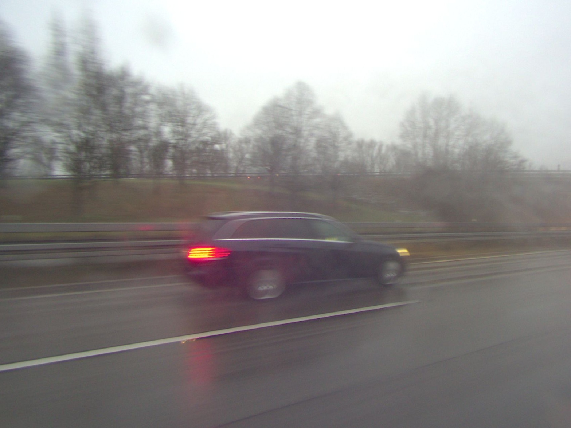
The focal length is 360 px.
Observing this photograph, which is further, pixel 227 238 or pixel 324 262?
pixel 324 262

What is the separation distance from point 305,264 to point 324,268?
505 mm

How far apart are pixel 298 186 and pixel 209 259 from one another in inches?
1311

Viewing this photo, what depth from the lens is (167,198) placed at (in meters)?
38.0

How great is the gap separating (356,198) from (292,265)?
48.4m

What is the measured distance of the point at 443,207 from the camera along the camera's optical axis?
152ft

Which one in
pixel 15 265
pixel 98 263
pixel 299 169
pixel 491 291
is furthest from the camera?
pixel 299 169

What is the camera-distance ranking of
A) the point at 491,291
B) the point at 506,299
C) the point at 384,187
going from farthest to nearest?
the point at 384,187
the point at 491,291
the point at 506,299

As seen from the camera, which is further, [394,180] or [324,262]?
[394,180]

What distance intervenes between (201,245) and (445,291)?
469 cm

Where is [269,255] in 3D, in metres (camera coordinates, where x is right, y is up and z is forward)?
(-0.28, -0.66, 6.01)

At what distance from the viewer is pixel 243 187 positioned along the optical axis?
1992 inches

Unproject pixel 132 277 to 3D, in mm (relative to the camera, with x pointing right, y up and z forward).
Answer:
(-2110, -848, 5052)

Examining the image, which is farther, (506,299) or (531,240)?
(531,240)

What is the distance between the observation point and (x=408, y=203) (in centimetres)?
4984

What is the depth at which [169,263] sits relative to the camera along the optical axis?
17.6ft

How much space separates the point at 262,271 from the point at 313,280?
1.07 meters

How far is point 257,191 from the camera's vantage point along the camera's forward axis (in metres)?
49.0

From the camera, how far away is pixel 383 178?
56766 millimetres

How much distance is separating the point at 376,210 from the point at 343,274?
42579 millimetres

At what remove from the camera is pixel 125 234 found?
509cm

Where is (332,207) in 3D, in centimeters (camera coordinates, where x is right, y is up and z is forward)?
(604, 79, 4559)

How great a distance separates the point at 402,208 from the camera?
49115 millimetres
